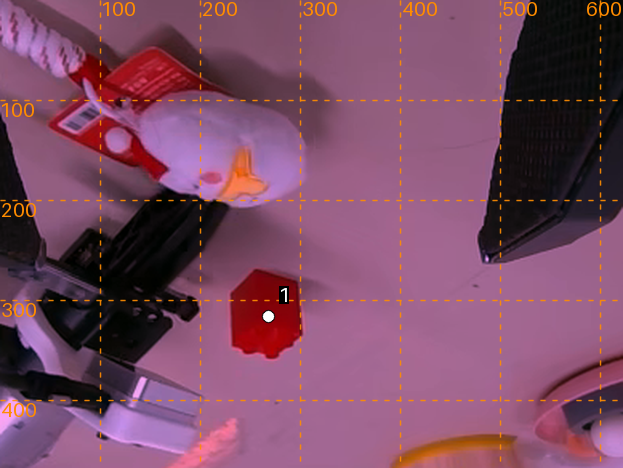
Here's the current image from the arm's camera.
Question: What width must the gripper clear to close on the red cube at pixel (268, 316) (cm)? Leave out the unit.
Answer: 4.3

